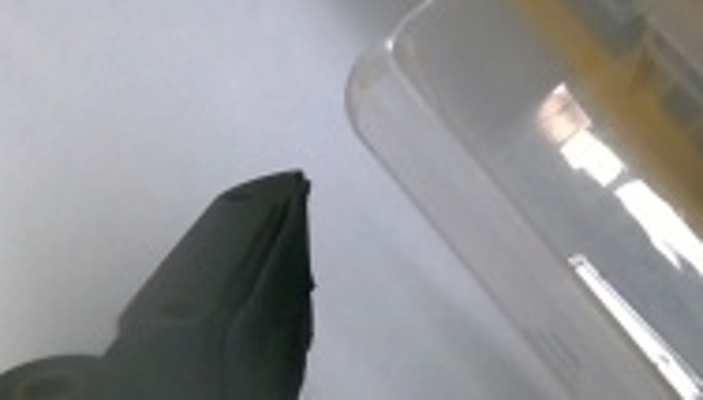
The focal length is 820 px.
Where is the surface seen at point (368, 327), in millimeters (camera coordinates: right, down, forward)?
(8, 50, 323)

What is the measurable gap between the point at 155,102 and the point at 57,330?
102mm

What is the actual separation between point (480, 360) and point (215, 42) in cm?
17.7

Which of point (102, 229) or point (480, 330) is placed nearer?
point (480, 330)

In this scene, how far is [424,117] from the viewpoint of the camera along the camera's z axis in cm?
13.3

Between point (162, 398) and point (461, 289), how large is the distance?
0.837 ft

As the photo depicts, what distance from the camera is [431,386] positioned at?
1.028ft

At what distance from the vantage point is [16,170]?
1.204 ft

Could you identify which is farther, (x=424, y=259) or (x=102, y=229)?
(x=102, y=229)

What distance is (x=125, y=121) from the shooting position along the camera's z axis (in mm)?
363

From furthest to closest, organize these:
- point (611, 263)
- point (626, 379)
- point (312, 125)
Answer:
point (312, 125) → point (611, 263) → point (626, 379)

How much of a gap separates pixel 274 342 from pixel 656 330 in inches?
9.87

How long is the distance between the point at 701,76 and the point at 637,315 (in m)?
0.119

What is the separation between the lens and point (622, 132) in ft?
1.029

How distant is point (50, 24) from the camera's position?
0.380 m

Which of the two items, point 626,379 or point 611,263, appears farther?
point 611,263

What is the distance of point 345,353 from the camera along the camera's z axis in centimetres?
32.3

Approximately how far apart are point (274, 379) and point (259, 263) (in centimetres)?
1.3

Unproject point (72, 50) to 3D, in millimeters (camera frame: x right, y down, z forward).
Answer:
(-121, -66, 375)

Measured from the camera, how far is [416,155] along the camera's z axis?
0.440ft

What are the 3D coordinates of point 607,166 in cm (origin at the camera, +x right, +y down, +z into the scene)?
(10.4, -1.3, 31.7)

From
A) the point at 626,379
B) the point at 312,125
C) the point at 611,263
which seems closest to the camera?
the point at 626,379

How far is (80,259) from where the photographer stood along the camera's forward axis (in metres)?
0.353
